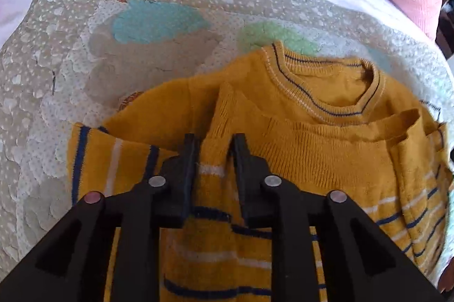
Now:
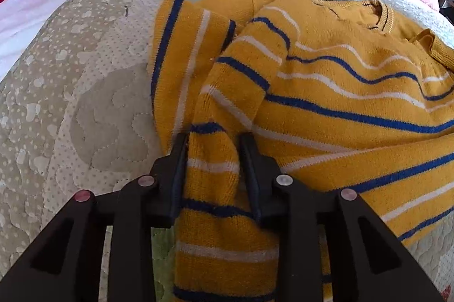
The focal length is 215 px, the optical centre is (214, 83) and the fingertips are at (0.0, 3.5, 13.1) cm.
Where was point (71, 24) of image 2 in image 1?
[3, 96]
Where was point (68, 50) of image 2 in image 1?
[3, 140]
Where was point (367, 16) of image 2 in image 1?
[352, 88]
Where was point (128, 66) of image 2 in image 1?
[57, 176]
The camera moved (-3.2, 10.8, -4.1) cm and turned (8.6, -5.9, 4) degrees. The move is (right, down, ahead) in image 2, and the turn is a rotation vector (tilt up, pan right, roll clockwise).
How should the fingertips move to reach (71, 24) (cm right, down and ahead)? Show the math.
Match in image 1: (3, 96)
Lens distortion: too large to triangulate
Depth ~ 18.6 cm
Right of the camera ~ -15.3 cm
Down from the camera ~ -6.2 cm
From the fingertips = (right, down, depth) - fingertips = (-15.3, -6.2, 18.6) - (0.0, 3.5, 13.1) = (-15.3, -9.7, 5.5) cm
Is that point where the fingertips would close? no
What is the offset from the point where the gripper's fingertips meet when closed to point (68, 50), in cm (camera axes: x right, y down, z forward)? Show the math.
Match in image 1: (3, 140)
Lens distortion: too large to triangulate
Depth ~ 16.2 cm
Right of the camera ~ -13.3 cm
Down from the camera ~ -3.0 cm
From the fingertips = (right, down, depth) - fingertips = (-13.3, -3.0, 16.2) - (0.0, 3.5, 13.1) = (-13.3, -6.5, 3.1) cm
Is that point where the fingertips would close? no
